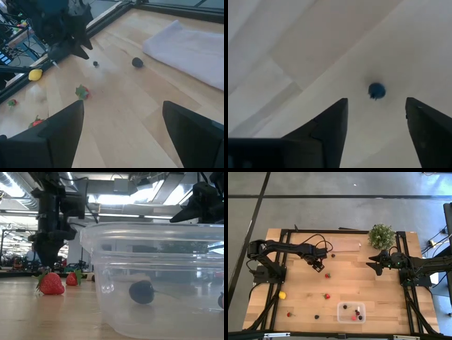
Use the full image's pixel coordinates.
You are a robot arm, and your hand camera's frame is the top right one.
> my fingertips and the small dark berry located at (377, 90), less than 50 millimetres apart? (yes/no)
yes
